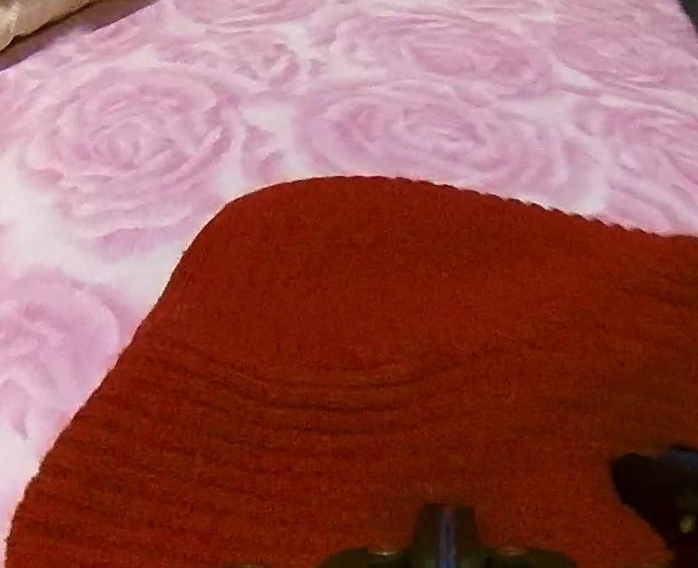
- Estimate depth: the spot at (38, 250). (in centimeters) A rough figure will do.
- Somewhere near 26 cm.
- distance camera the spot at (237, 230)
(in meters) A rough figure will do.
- It's roughly 0.19 m from the lens.
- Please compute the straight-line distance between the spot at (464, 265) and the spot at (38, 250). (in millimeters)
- Somewhere around 194 mm.
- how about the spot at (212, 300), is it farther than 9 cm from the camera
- Yes.
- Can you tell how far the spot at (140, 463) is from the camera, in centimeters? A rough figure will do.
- It's 14 cm away.
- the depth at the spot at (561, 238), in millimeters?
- I'd estimate 177 mm.
